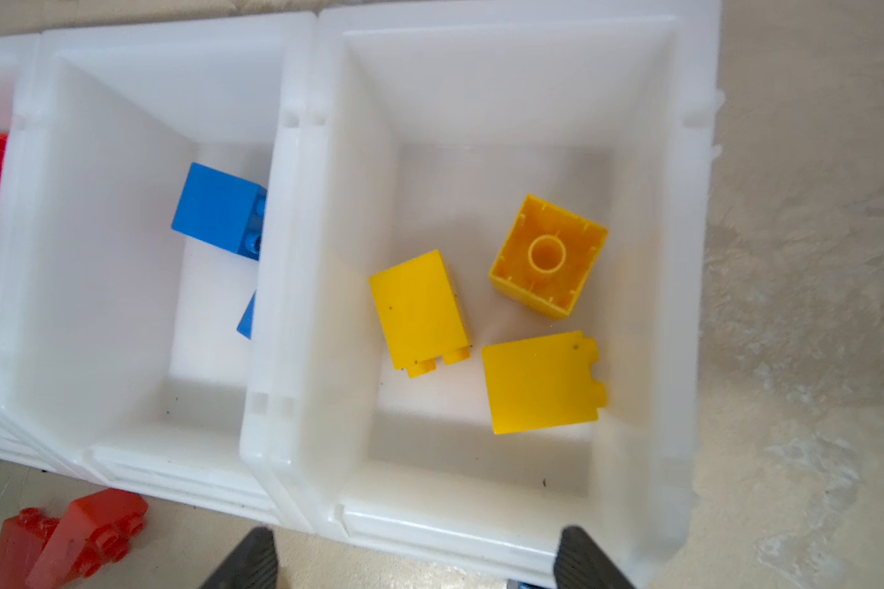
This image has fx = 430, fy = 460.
> For the yellow brick seen at x=412, y=292 and the small blue brick seen at x=221, y=210, which is farther from the gripper's fingertips?
The small blue brick
> Given that the yellow brick seen at x=412, y=292 won't move, must the yellow lego seen at x=553, y=244 go left or right to reach it?
Left
